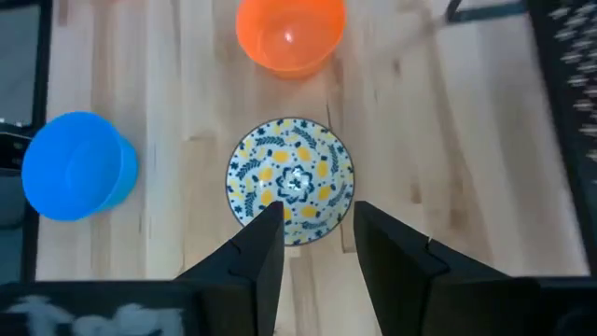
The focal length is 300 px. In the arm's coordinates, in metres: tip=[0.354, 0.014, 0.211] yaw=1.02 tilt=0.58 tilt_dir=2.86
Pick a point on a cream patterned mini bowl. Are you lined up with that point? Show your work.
Cream patterned mini bowl: pixel (291, 180)
Where the gripper would land: (341, 224)
Error right in the image: about -0.052 m
Error up in the image: about 0.047 m
Image right, in the arm's axes = (cos(yaw), sin(yaw)) = (cos(1.02), sin(1.02)) = (0.523, 0.852)
Image up, in the arm's axes = (-sin(yaw), cos(yaw)) = (-0.852, 0.523)
Move = error right * image right + error up * image up = -0.052 * (0.523, 0.852) + 0.047 * (-0.852, 0.523) = (-0.067, -0.020) m
Goal = tip + move = (0.354, 0.014) + (-0.067, -0.020) = (0.287, -0.006) m
Distance to move = sqrt((-0.067)^2 + (-0.020)^2) = 0.070 m
Lined up (within 0.02 m)? 0.070 >= 0.02, so no
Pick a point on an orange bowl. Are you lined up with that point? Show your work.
Orange bowl: pixel (290, 34)
Where the gripper would land: (341, 224)
Error right in the image: about -0.055 m
Error up in the image: about 0.224 m
Image right, in the arm's axes = (cos(yaw), sin(yaw)) = (cos(1.02), sin(1.02)) = (0.523, 0.852)
Image up, in the arm's axes = (-sin(yaw), cos(yaw)) = (-0.852, 0.523)
Move = error right * image right + error up * image up = -0.055 * (0.523, 0.852) + 0.224 * (-0.852, 0.523) = (-0.220, 0.070) m
Goal = tip + move = (0.354, 0.014) + (-0.220, 0.070) = (0.134, 0.084) m
Distance to move = sqrt((-0.220)^2 + 0.070^2) = 0.231 m
Lined up (within 0.02 m)? 0.231 >= 0.02, so no
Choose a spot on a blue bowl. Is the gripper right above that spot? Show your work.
Blue bowl: pixel (76, 167)
Where the gripper would land: (341, 224)
Error right in the image: about -0.319 m
Error up in the image: about 0.069 m
Image right, in the arm's axes = (cos(yaw), sin(yaw)) = (cos(1.02), sin(1.02)) = (0.523, 0.852)
Image up, in the arm's axes = (-sin(yaw), cos(yaw)) = (-0.852, 0.523)
Move = error right * image right + error up * image up = -0.319 * (0.523, 0.852) + 0.069 * (-0.852, 0.523) = (-0.226, -0.236) m
Goal = tip + move = (0.354, 0.014) + (-0.226, -0.236) = (0.128, -0.222) m
Distance to move = sqrt((-0.226)^2 + (-0.236)^2) = 0.327 m
Lined up (within 0.02 m)? 0.327 >= 0.02, so no
